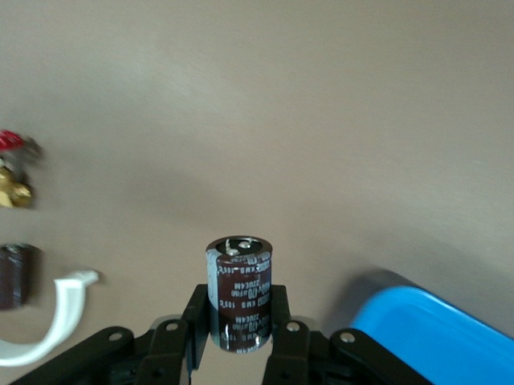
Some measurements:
<question>Determine whether the capacitor is wider than 1 centimeter. Yes or no?</question>
<answer>Yes</answer>
<question>The capacitor length (centimetres)? Number only.</question>
<answer>5.5</answer>
<question>Find the depth of the capacitor. (in centimetres) Number only.</question>
<answer>13.7</answer>
